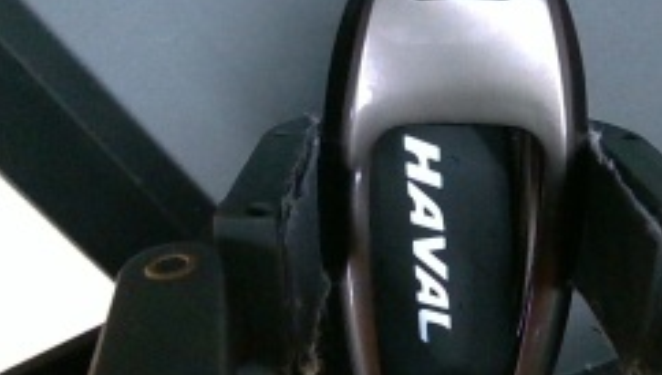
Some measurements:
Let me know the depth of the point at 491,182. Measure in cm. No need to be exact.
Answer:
Roughly 8 centimeters.
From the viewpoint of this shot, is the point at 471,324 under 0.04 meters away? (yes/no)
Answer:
no
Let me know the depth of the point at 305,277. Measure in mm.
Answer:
That's 84 millimeters.
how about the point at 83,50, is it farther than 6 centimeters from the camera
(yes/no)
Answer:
yes
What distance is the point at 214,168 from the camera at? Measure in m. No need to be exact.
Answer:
Approximately 0.13 meters.
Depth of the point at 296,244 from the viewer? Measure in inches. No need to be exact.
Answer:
That's 3 inches.
